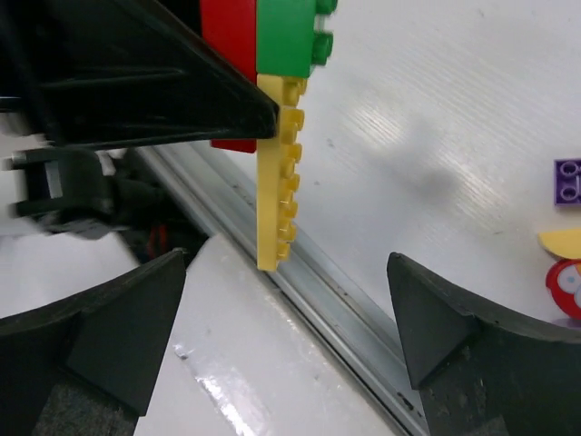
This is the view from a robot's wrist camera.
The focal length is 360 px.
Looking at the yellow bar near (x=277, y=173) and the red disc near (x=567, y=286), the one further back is the red disc.
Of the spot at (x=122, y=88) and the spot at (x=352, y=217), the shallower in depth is the spot at (x=122, y=88).
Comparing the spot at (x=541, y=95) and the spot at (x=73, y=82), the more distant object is the spot at (x=541, y=95).
